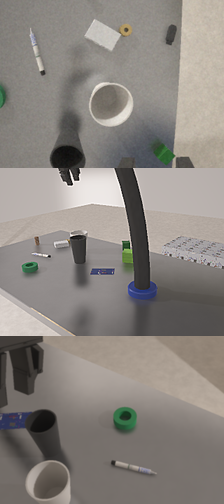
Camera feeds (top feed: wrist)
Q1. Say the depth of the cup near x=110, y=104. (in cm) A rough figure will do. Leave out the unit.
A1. 44

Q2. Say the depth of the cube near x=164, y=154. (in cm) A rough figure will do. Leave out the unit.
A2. 45

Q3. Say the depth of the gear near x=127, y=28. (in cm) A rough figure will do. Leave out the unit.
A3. 41

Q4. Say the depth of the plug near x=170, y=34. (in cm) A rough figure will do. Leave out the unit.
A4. 43

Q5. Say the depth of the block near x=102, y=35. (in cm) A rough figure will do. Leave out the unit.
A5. 40

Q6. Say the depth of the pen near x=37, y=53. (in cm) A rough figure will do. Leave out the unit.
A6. 39

